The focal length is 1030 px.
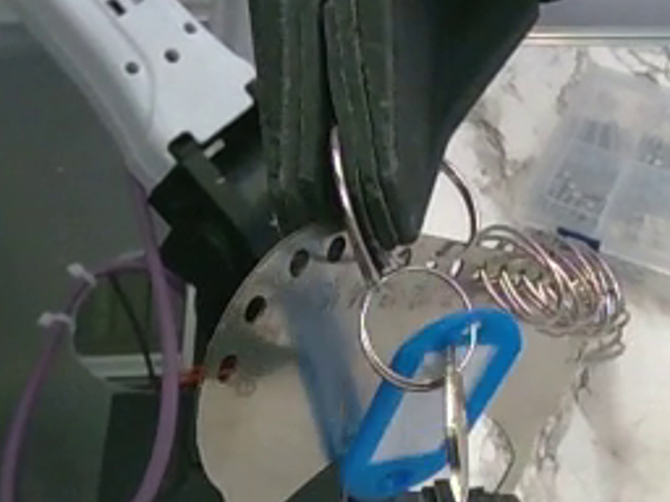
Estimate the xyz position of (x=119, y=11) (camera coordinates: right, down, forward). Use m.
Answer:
(-0.091, -0.102, 0.482)

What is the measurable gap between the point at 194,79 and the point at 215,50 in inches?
0.69

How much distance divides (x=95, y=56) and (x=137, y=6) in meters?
0.028

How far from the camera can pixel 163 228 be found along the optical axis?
0.640 m

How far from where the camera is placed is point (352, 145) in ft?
0.472

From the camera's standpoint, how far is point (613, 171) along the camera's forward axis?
0.616 meters

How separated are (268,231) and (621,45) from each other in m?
0.377

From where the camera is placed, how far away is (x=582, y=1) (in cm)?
78.4

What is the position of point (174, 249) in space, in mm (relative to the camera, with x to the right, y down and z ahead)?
(-75, 1, 518)

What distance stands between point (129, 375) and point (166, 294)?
0.064 metres

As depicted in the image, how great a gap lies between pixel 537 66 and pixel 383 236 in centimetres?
60.6

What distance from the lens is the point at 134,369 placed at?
584 millimetres

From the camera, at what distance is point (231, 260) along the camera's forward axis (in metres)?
0.489

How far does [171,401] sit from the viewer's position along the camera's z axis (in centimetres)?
49.2

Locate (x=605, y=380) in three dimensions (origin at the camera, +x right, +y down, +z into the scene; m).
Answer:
(0.152, 0.072, 0.561)

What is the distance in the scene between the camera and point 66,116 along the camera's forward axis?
711mm

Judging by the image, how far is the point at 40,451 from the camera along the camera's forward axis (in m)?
0.557
